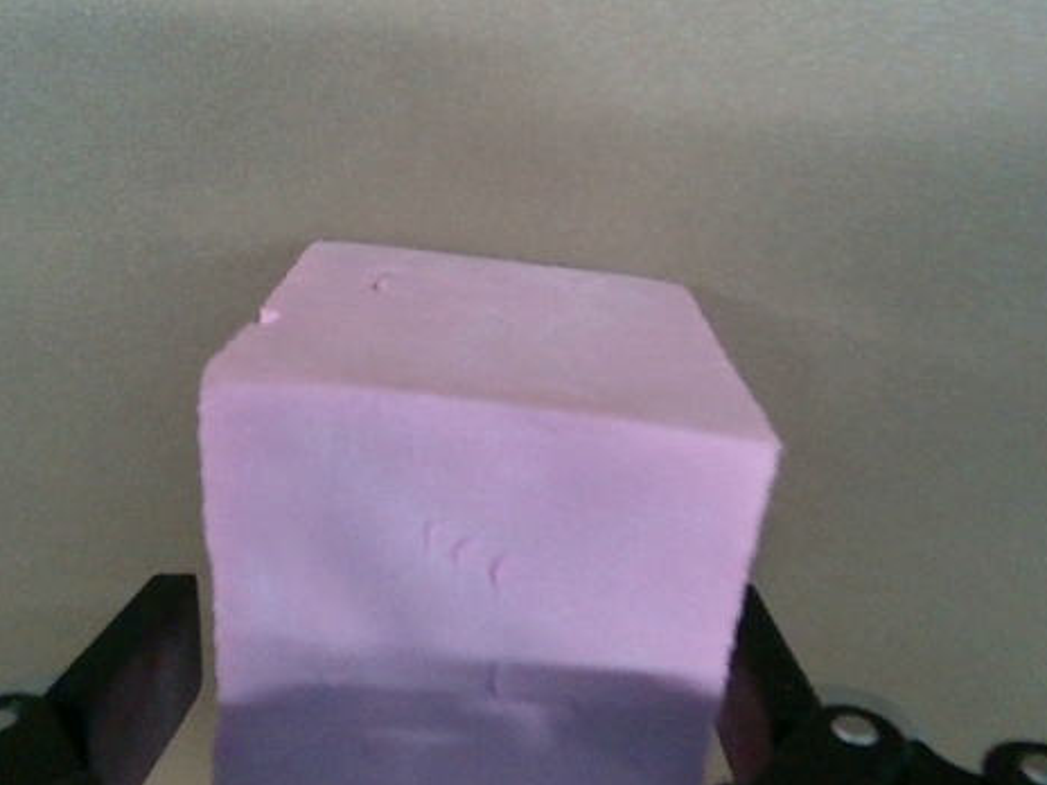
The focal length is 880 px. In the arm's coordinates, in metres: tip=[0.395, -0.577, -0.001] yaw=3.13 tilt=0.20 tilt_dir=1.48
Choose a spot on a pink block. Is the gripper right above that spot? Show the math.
Pink block: at (481, 535)
Going straight down, the gripper lands at: (457, 607)
Error right in the picture ≈ 0.009 m
Error up in the picture ≈ 0.052 m
Picture right, in the arm's axes = (cos(yaw), sin(yaw)) = (cos(3.13), sin(3.13)) = (-1.000, 0.012)
Picture up, in the arm's axes = (-sin(yaw), cos(yaw)) = (-0.012, -1.000)
Move = error right × picture right + error up × picture up = 0.009 × (-1.000, 0.012) + 0.052 × (-0.012, -1.000) = (-0.010, -0.052) m
Target = tip + move = (0.395, -0.577) + (-0.010, -0.052) = (0.385, -0.629) m
Length of the move = √((-0.010)² + (-0.052)²) = 0.053 m
Lined up (within 0.02 m)? 0.053 ≥ 0.02, so no
